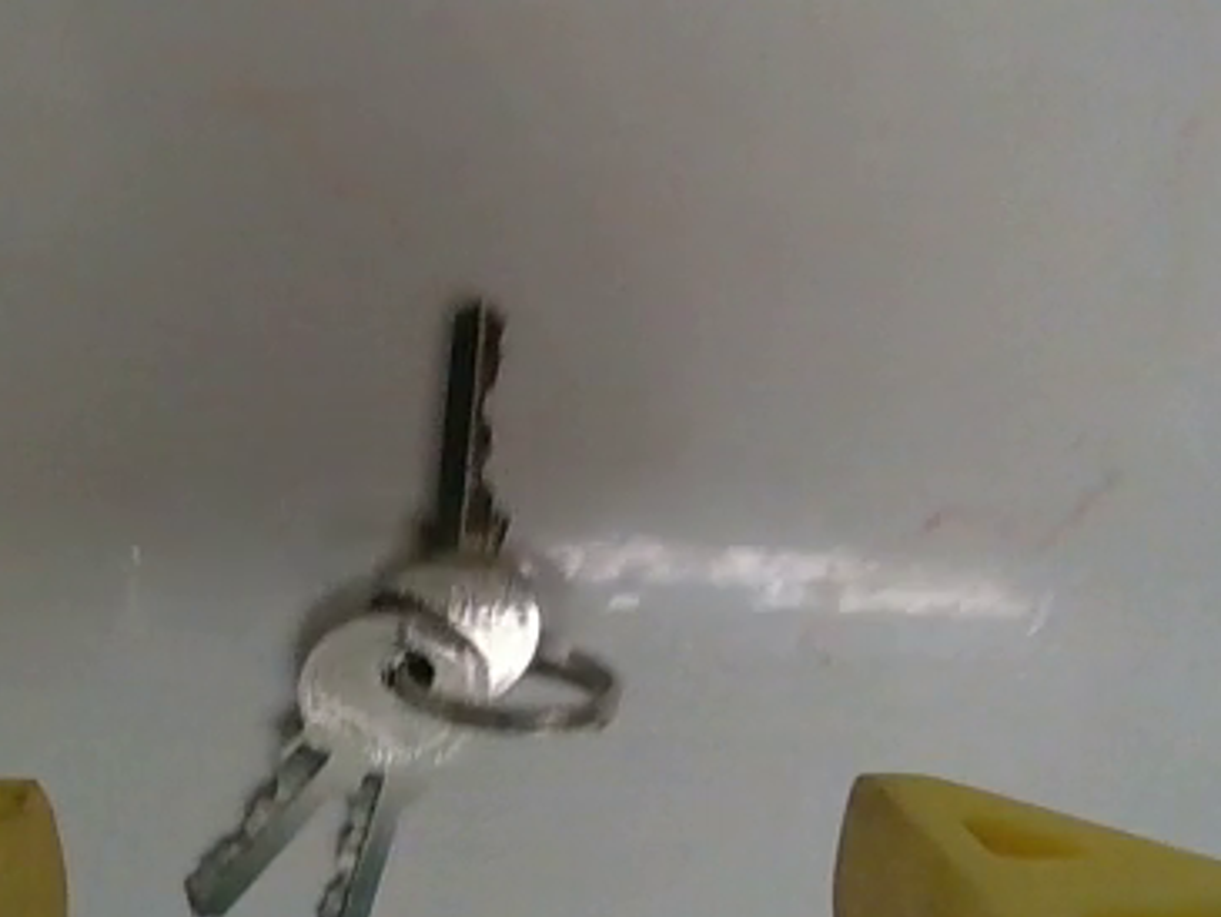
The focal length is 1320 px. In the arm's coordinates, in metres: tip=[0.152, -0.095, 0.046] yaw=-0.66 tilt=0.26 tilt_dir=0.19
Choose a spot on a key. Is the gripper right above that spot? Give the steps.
Key: at (362, 741)
Spot straight below the gripper: (383, 621)
Error right in the picture ≈ -0.002 m
Error up in the picture ≈ -0.014 m
Picture right, in the arm's axes = (cos(yaw), sin(yaw)) = (cos(-0.66), sin(-0.66)) = (0.790, -0.613)
Picture up, in the arm's axes = (-sin(yaw), cos(yaw)) = (0.613, 0.790)
Move = error right * picture right + error up * picture up = -0.002 * (0.790, -0.613) + (-0.014) * (0.613, 0.790) = (-0.010, -0.010) m
Goal = tip + move = (0.152, -0.095) + (-0.010, -0.010) = (0.142, -0.105) m
Length of the move = sqrt((-0.010)^2 + (-0.010)^2) = 0.014 m
Lined up (within 0.02 m)? 0.014 < 0.02, so yes
